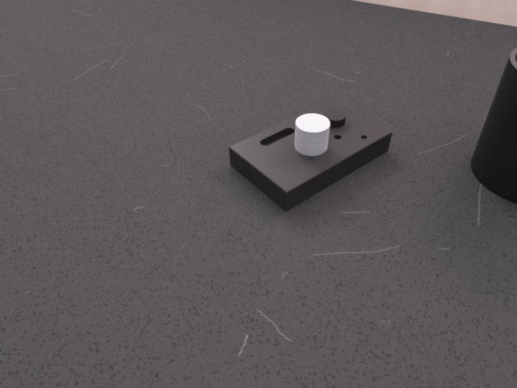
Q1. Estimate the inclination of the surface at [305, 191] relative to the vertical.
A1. 0°

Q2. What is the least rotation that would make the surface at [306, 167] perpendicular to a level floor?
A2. 90°

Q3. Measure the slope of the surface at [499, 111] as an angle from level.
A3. 88°

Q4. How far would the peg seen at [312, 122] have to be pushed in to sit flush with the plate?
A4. 19 mm

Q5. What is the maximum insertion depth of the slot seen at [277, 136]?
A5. 5 mm

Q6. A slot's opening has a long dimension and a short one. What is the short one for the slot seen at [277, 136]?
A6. 8 mm

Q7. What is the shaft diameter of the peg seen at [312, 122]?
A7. 23 mm

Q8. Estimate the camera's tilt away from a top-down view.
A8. 47°

